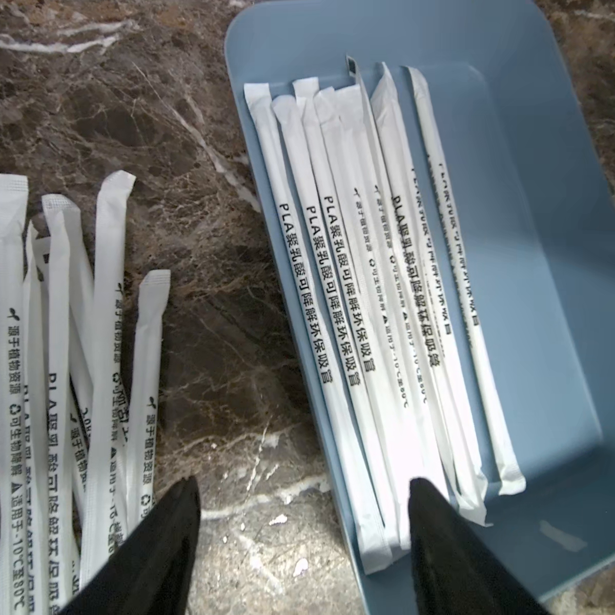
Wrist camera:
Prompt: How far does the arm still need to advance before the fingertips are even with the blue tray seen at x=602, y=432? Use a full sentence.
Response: The approach-axis offset between the TCP and the blue tray seen at x=602, y=432 is 87mm.

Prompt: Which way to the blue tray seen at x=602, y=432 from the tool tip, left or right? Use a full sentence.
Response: The blue tray seen at x=602, y=432 lies to the gripper's right.

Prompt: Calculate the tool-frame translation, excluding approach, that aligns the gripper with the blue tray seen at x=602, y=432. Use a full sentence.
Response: Aligning the claw with the blue tray seen at x=602, y=432 in the end effector's frame takes 184mm right and 72mm down.

